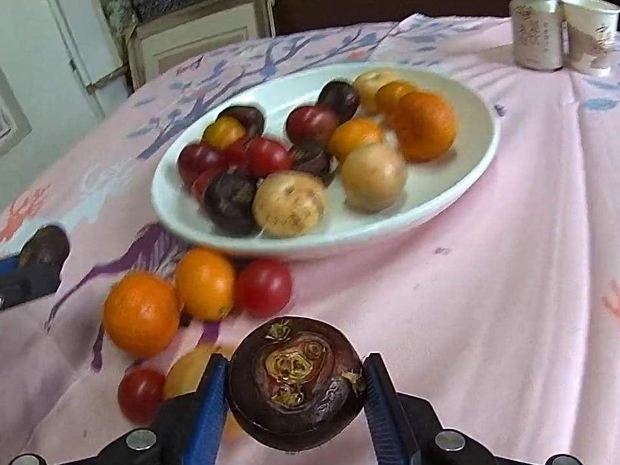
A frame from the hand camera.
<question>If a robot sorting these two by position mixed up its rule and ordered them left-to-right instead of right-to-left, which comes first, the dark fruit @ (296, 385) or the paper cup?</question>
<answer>the dark fruit</answer>
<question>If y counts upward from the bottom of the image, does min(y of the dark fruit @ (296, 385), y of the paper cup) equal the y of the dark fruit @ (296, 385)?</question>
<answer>yes</answer>
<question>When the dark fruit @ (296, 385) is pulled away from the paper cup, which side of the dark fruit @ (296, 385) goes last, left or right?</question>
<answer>right</answer>
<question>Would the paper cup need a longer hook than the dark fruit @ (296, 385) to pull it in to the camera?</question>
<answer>yes</answer>
